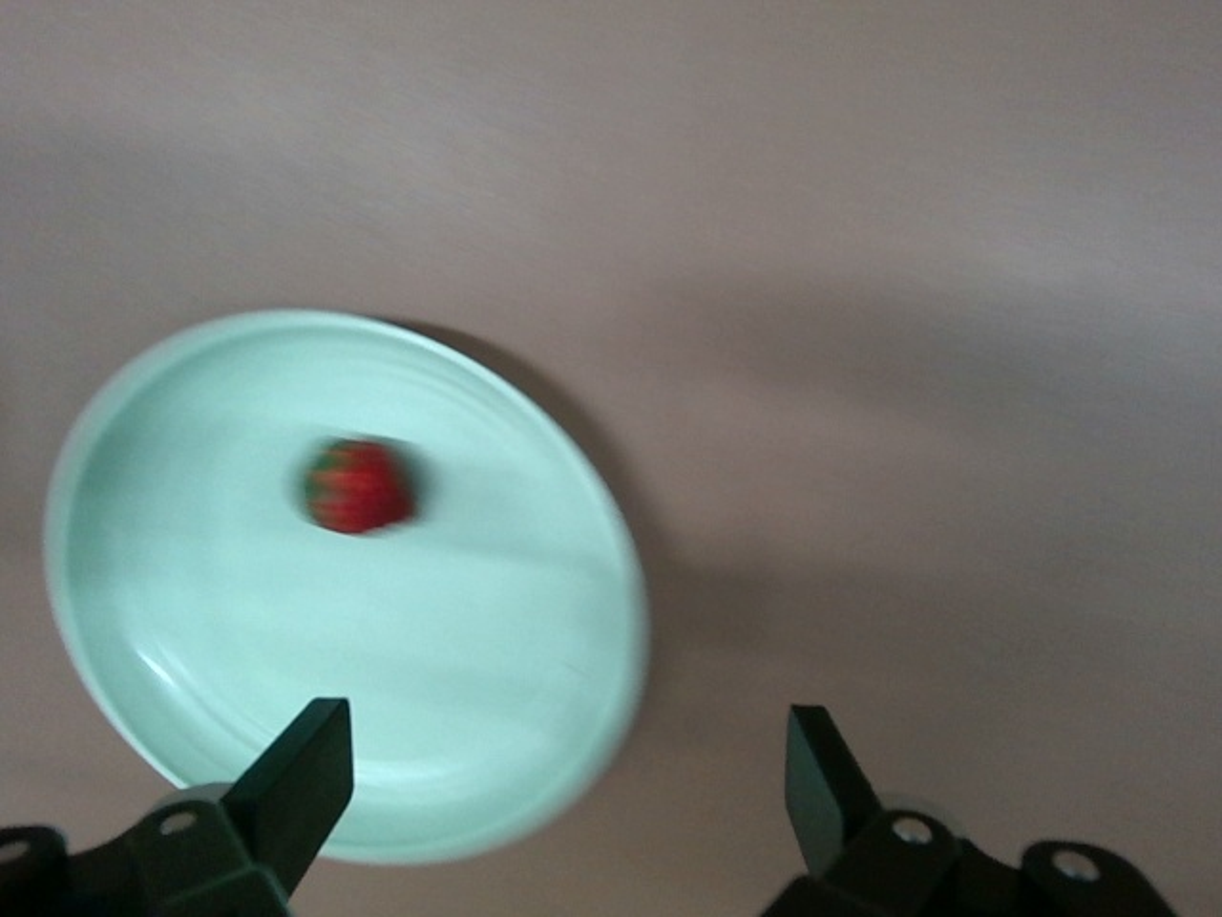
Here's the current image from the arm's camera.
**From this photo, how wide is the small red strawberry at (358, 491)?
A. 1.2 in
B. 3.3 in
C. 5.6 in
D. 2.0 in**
A.

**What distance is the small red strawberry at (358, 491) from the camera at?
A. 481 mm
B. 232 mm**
B.

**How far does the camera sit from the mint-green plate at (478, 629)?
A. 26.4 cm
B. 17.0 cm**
A.

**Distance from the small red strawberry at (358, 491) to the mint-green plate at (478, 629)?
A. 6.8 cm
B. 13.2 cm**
A.

